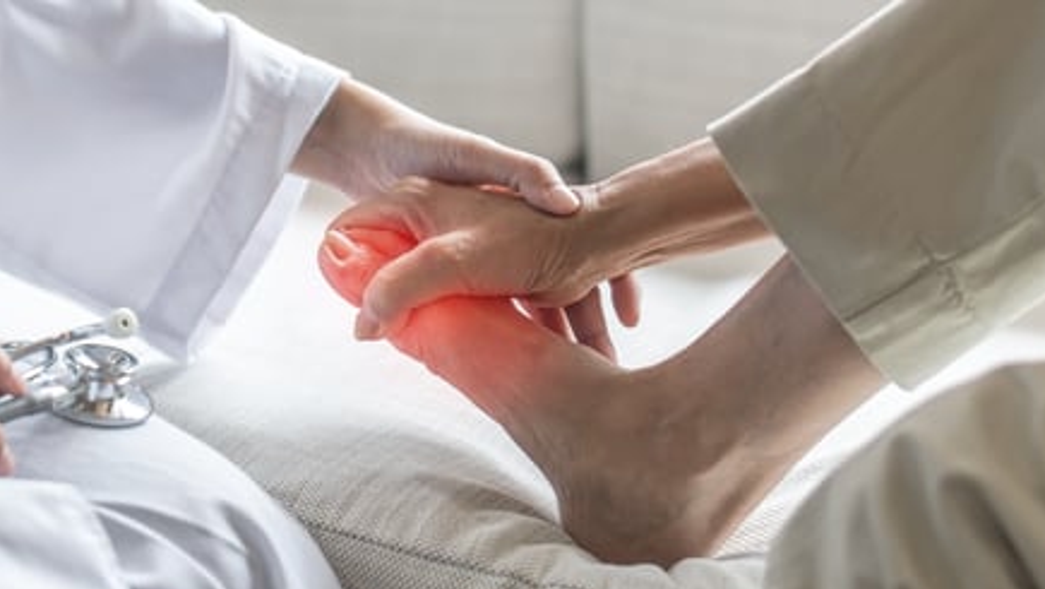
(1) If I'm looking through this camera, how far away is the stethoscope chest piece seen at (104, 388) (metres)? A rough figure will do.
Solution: 1.32
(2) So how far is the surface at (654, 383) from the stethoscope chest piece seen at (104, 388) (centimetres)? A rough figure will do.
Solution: 27
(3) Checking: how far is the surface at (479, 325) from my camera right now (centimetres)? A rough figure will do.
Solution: 142
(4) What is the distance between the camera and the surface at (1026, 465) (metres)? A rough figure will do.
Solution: 1.05
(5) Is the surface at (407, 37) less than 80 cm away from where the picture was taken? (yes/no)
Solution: no
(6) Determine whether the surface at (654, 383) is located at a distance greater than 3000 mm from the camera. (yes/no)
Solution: no
